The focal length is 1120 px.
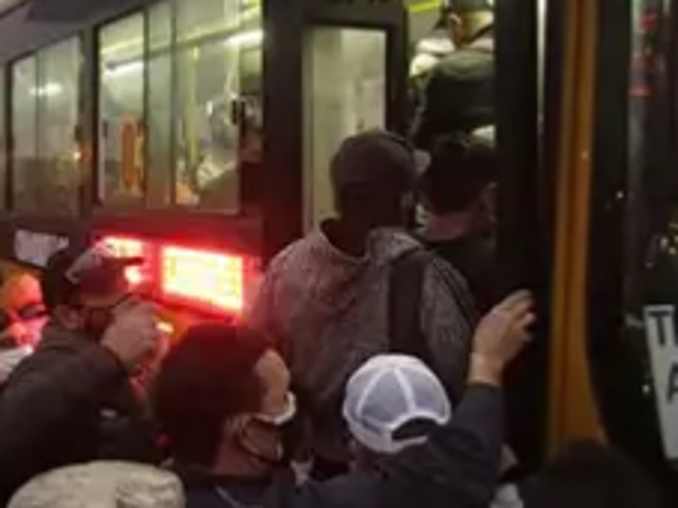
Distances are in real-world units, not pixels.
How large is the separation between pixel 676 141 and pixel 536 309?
0.55m

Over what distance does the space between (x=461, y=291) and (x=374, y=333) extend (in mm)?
269

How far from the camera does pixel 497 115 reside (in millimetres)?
2608

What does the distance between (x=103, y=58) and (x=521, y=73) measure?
3.32 m

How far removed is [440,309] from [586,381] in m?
0.62

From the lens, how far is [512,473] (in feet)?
8.64

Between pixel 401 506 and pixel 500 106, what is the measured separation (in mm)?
960

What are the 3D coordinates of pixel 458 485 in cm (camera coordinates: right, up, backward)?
(23, -44, -219)

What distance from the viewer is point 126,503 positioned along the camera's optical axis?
4.44 ft

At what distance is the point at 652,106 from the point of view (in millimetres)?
2455

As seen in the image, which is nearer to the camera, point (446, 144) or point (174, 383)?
point (174, 383)

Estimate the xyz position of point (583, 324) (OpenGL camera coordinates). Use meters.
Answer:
(0.53, -0.15, -2.49)

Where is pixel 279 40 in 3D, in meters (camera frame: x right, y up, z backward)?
(-0.20, 0.70, -3.63)

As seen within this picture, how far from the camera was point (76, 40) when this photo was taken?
583 centimetres

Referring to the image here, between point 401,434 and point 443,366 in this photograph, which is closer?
point 401,434

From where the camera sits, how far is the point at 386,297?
3.10 metres

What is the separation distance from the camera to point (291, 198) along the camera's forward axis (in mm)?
3738

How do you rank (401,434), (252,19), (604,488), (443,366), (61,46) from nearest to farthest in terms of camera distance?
(604,488) < (401,434) < (443,366) < (252,19) < (61,46)

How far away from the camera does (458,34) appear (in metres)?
4.12

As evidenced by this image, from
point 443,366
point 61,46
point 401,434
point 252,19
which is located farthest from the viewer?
point 61,46

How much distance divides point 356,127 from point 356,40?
31 cm

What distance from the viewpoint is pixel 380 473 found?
2.23 meters

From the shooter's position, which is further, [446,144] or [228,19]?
[228,19]
